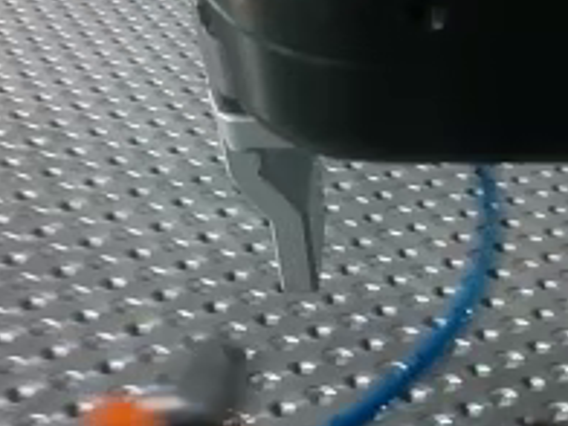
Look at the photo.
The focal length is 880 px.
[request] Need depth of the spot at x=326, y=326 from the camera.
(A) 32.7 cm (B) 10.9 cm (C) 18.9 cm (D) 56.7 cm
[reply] A
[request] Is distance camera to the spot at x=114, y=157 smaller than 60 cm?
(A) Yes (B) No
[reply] A
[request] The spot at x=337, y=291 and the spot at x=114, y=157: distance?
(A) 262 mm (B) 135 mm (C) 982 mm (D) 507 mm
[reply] B
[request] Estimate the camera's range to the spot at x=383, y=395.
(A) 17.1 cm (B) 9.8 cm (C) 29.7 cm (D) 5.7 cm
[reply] C
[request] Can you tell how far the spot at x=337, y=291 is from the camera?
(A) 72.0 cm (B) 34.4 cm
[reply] B
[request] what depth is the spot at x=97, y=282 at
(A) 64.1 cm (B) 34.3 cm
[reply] B
